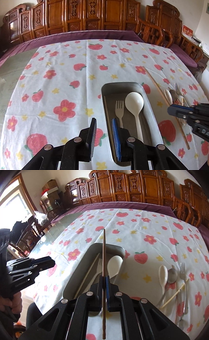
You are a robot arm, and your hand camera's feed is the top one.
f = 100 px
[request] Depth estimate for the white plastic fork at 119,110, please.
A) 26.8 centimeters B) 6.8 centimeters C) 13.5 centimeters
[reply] A) 26.8 centimeters
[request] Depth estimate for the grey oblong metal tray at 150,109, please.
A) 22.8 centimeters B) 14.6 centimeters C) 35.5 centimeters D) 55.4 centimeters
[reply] A) 22.8 centimeters
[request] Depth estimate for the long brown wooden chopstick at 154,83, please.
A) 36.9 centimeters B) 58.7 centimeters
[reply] A) 36.9 centimeters
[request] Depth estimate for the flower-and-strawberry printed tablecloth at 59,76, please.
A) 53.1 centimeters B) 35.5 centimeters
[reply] B) 35.5 centimeters
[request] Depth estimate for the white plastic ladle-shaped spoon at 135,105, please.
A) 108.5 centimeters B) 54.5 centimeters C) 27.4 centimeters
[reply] C) 27.4 centimeters
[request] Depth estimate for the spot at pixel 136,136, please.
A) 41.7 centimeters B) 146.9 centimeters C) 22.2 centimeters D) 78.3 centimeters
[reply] C) 22.2 centimeters
